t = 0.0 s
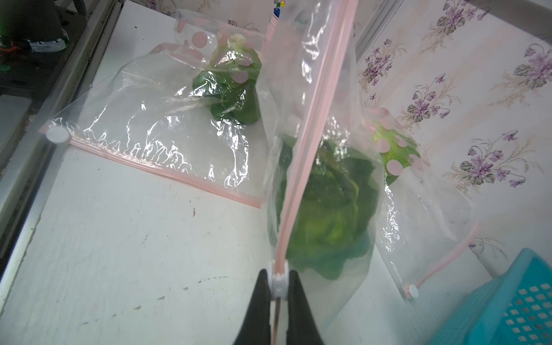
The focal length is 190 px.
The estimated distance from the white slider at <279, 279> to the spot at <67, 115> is twenty-nine centimetres.
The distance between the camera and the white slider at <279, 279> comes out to eight centimetres.
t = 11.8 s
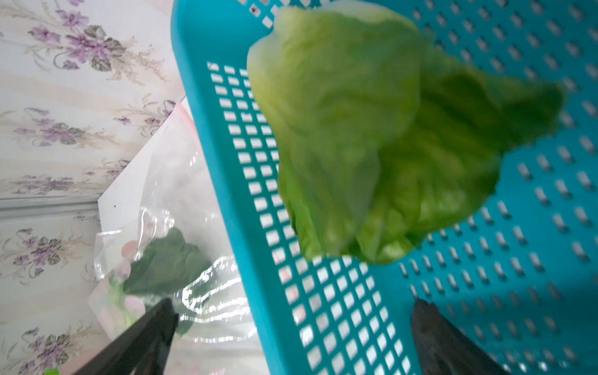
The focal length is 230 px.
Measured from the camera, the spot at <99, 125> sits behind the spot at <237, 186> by twenty-six centimetres.
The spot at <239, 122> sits sixteen centimetres from the camera.
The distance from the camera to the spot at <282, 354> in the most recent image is twelve centimetres.
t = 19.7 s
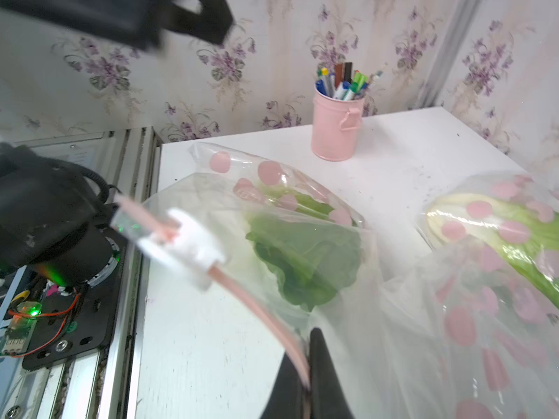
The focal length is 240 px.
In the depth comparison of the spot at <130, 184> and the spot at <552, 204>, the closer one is the spot at <552, 204>.
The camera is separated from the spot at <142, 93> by forty-nine centimetres.
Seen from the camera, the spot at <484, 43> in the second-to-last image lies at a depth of fifteen centimetres.
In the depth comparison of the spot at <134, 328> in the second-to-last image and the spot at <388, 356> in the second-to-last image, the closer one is the spot at <134, 328> in the second-to-last image.
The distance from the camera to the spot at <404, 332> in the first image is twenty-four centimetres.
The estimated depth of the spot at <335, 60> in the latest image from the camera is fifty-three centimetres.
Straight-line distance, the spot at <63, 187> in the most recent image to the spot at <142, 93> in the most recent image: thirty-four centimetres.
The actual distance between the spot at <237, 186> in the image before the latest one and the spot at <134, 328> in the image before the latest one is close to eight centimetres.
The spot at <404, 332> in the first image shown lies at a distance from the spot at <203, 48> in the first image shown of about forty-eight centimetres.
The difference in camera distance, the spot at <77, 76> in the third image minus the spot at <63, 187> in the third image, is twenty-three centimetres.
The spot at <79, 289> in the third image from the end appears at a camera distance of fourteen centimetres.
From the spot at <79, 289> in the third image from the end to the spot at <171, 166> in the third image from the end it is thirteen centimetres.
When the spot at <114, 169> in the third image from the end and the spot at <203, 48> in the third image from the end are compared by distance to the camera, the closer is the spot at <114, 169> in the third image from the end.
